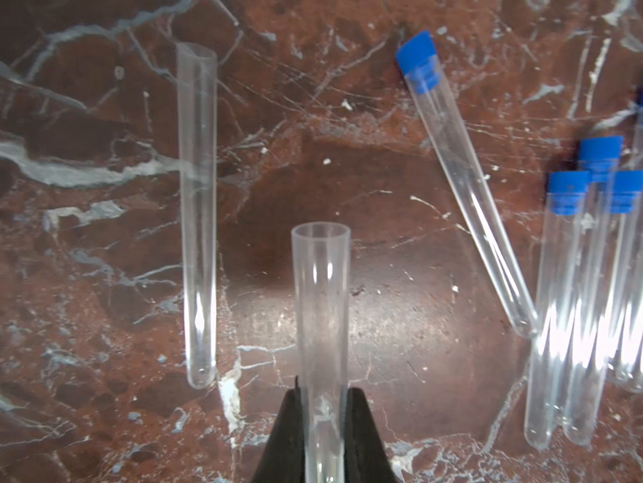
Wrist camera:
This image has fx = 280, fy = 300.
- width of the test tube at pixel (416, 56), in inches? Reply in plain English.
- The test tube at pixel (416, 56) has a width of 0.7 in.
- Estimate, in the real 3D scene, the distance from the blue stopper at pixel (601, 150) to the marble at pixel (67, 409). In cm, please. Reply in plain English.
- The distance from the blue stopper at pixel (601, 150) to the marble at pixel (67, 409) is 30.5 cm.
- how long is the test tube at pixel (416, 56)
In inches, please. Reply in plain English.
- Based on the photo, the length of the test tube at pixel (416, 56) is estimated at 6.5 in.
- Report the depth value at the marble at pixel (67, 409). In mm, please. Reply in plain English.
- The marble at pixel (67, 409) appears at a camera distance of 151 mm.
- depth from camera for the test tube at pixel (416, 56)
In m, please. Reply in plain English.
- From the lens, the test tube at pixel (416, 56) is about 0.119 m away.
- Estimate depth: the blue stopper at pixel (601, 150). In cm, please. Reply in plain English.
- In this image, the depth of the blue stopper at pixel (601, 150) is roughly 13.6 cm.
